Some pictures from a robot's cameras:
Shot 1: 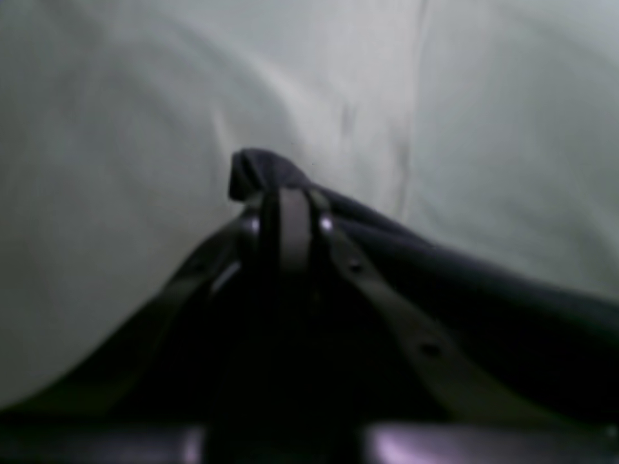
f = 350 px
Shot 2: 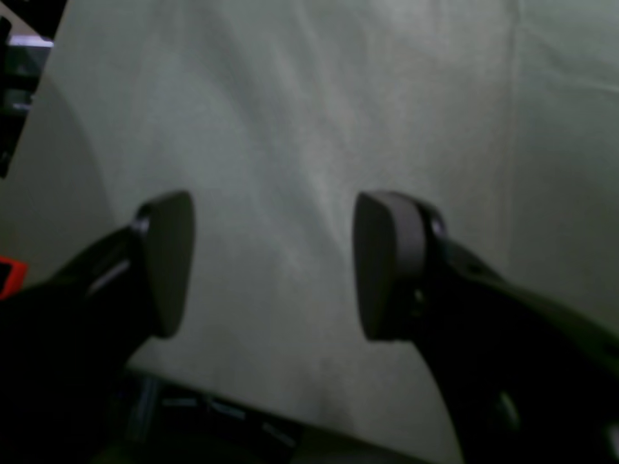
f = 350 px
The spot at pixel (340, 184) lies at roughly 21.5cm from the camera.
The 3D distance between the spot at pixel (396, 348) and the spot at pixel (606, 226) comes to 12.2cm.
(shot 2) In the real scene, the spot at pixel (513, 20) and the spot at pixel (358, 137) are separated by 11.6cm, point to point.
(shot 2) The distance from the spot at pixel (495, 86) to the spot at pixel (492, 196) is 6.8cm.
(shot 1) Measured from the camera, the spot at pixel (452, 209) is 23.7cm away.
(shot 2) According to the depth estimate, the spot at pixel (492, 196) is 20.0cm from the camera.
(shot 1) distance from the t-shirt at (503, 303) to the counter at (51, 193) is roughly 25.5cm
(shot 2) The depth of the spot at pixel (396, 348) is 18.9cm.
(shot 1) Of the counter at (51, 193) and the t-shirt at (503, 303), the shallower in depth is the t-shirt.
